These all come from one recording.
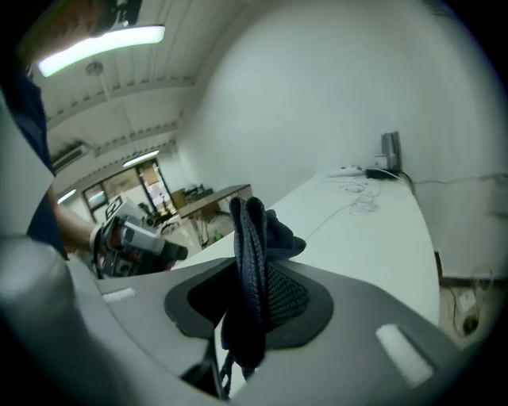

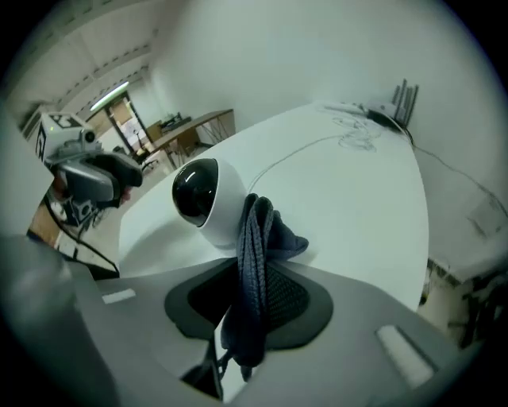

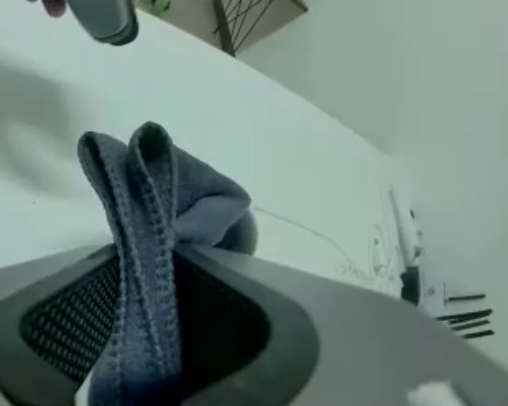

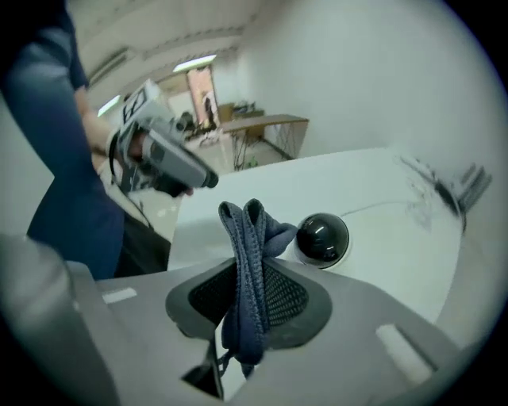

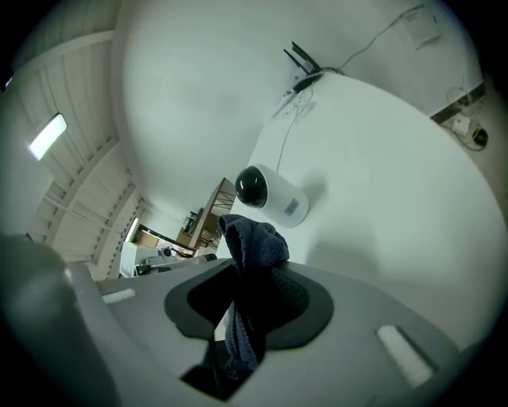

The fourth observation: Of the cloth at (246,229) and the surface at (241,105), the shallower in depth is the cloth at (246,229).
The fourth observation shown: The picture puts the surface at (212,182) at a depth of 6.6 inches.
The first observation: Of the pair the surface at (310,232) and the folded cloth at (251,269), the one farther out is the surface at (310,232).
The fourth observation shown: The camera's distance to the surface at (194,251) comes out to 9.2 inches.
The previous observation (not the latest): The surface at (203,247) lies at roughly 9.3 inches from the camera.
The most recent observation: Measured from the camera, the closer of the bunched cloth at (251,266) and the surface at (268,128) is the bunched cloth at (251,266).
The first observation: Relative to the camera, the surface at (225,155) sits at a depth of 66.3 inches.
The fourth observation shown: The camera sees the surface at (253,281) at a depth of 3.5 inches.
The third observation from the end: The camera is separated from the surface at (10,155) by 5.5 inches.
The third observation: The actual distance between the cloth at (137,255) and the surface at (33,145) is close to 6.6 inches.
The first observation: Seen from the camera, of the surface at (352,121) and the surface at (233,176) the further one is the surface at (233,176).
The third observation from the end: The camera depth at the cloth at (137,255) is 3.8 inches.
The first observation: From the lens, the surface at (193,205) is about 58.7 inches away.
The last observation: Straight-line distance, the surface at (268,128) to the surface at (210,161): 36.6 inches.
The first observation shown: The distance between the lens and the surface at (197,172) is 105.3 inches.
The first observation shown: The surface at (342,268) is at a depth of 7.5 inches.
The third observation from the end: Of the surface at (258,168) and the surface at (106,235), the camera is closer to the surface at (106,235).
